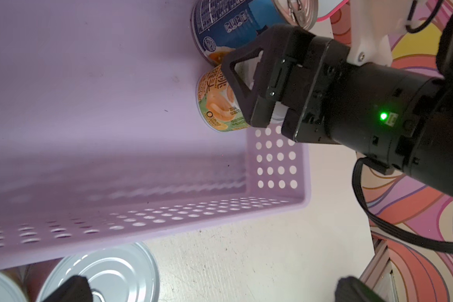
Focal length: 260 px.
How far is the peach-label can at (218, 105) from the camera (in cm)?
27.3
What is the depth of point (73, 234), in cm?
14.5
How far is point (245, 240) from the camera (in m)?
0.32
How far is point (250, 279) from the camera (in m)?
0.32
